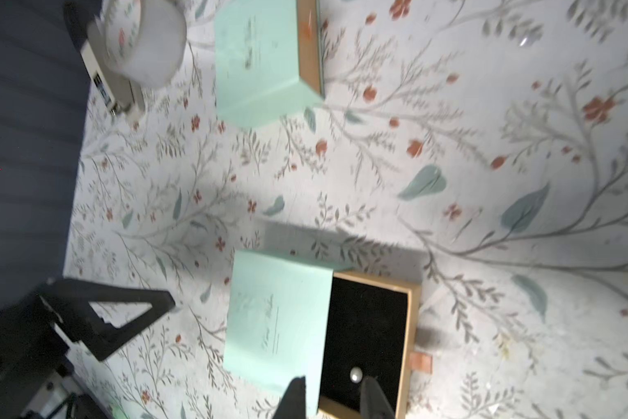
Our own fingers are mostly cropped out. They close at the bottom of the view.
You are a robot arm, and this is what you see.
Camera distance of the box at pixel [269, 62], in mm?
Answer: ~213 millimeters
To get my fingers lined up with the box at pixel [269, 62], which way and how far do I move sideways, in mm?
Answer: Left 53 millimeters
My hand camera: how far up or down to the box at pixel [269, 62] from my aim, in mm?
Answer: Up 105 millimeters
